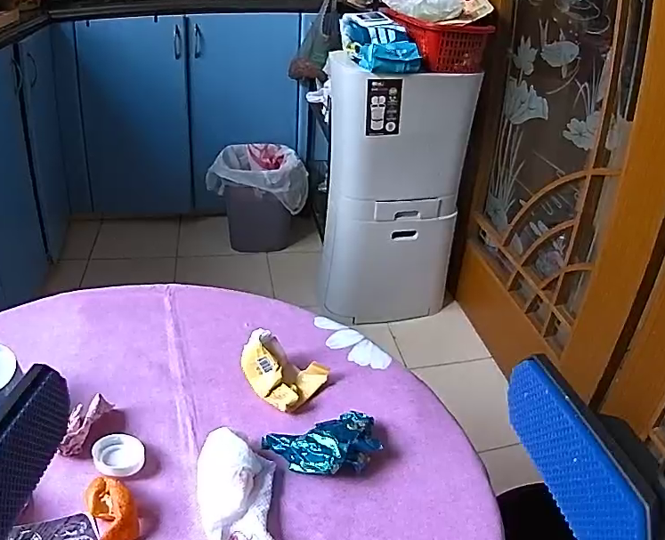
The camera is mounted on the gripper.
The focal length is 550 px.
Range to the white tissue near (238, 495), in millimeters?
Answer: Estimated at 353 millimeters.
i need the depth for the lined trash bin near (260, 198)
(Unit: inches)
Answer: Close to 66.3 inches.
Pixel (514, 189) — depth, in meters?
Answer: Roughly 1.273 meters.
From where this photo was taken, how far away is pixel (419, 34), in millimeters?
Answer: I'd estimate 1123 millimeters.
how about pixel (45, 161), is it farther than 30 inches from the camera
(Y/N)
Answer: Y
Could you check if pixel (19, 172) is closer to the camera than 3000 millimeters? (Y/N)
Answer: Y
